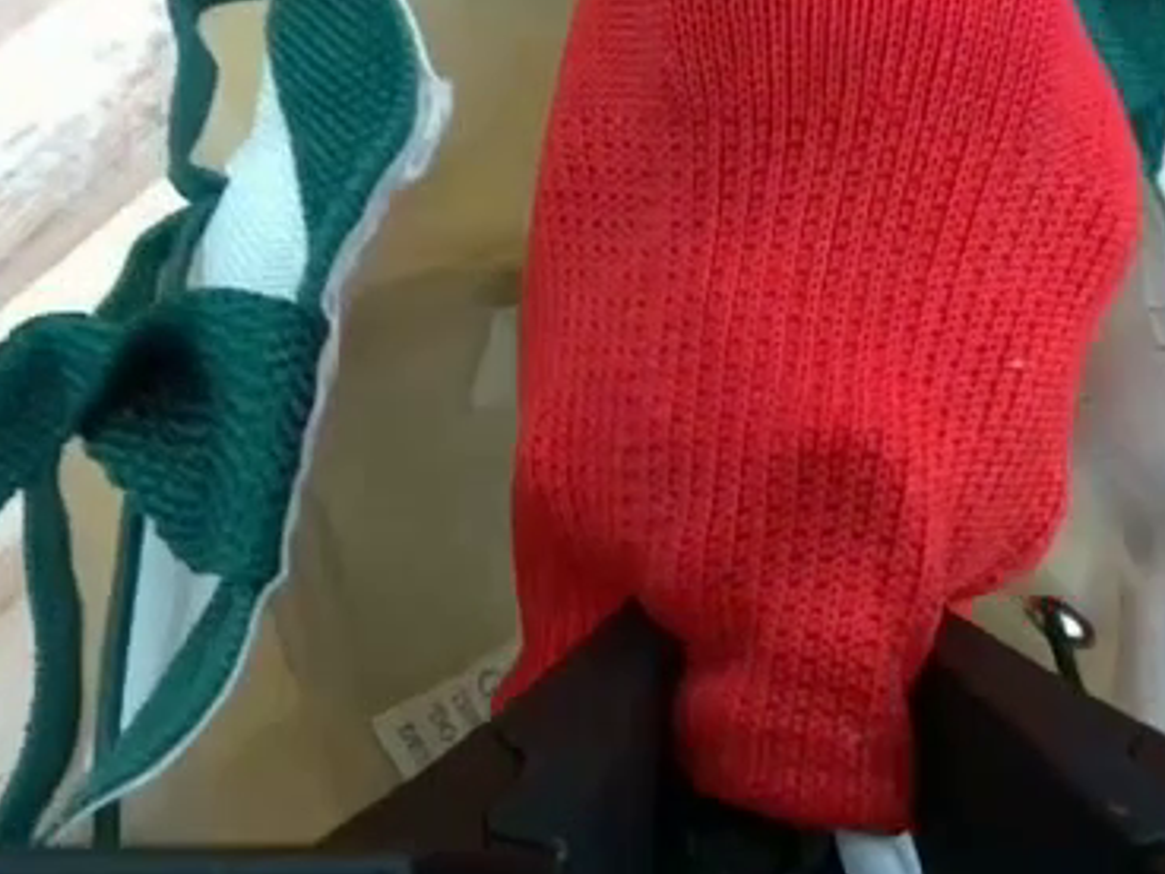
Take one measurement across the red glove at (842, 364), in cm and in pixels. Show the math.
Physical size ≈ 5.7 cm
Opposite edges: (525, 281), (1070, 424)
Size in pixels = √((1070 - 525)² + (424 - 281)²) = 563 px
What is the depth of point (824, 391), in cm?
9.3
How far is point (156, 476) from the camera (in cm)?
9.3
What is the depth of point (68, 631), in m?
0.20
